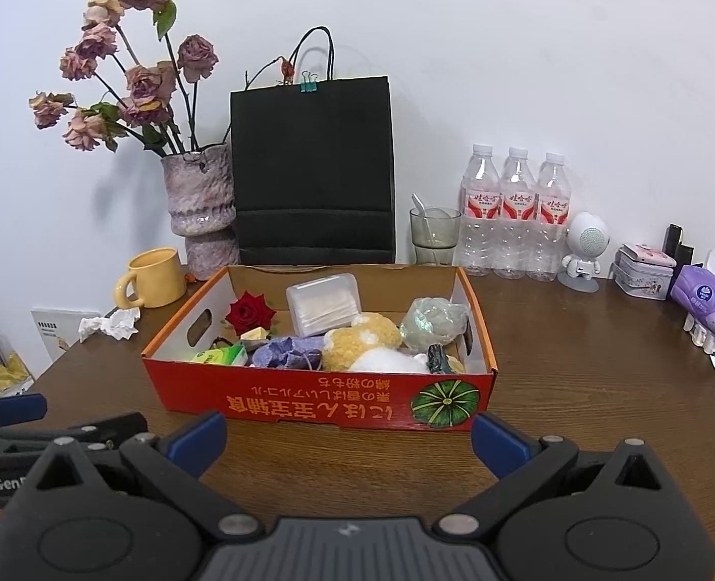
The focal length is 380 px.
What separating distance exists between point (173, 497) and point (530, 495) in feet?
0.227

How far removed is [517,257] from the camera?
2.008ft

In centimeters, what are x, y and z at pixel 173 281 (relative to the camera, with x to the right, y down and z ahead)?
(-31.1, -2.0, 58.4)

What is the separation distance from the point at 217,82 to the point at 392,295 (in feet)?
1.699

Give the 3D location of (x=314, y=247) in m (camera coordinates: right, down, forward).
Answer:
(-0.069, -0.068, 0.596)

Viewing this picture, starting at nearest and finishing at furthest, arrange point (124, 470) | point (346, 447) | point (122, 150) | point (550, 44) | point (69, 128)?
point (124, 470), point (346, 447), point (69, 128), point (550, 44), point (122, 150)

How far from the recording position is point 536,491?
0.201 ft

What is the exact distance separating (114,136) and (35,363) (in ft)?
4.062

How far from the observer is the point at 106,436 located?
128mm

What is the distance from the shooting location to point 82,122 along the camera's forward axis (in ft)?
1.375

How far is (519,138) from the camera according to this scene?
22.37 inches

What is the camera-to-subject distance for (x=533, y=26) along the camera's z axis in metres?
0.469

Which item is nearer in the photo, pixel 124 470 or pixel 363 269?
pixel 124 470

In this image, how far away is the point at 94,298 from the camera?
2.897ft

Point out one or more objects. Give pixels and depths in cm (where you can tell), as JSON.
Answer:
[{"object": "purple tissue pack", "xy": [707, 296]}, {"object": "glass", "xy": [433, 234]}, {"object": "yellow plush", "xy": [360, 340], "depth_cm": 36.0}, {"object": "clear plastic case", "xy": [323, 305]}, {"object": "crumpled white tissue", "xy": [112, 324], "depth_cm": 50.1}, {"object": "red cardboard box", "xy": [319, 406], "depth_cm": 31.9}]

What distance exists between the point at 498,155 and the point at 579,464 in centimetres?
61.6

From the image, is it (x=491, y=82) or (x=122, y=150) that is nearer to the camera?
(x=491, y=82)

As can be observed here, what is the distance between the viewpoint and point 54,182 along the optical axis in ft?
2.422
